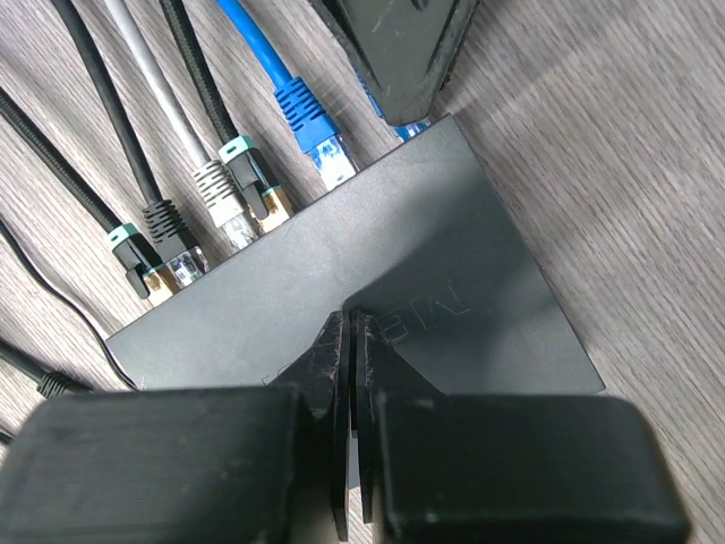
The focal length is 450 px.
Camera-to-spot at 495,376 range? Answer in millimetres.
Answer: about 147mm
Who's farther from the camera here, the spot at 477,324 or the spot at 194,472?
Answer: the spot at 477,324
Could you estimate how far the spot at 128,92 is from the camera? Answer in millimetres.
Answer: about 174mm
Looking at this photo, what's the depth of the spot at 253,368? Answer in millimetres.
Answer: about 165mm
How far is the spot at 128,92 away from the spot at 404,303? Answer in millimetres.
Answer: about 137mm
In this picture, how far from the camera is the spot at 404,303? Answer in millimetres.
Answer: about 147mm
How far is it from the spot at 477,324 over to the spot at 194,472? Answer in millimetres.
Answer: about 123mm
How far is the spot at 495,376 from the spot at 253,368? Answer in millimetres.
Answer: about 87mm
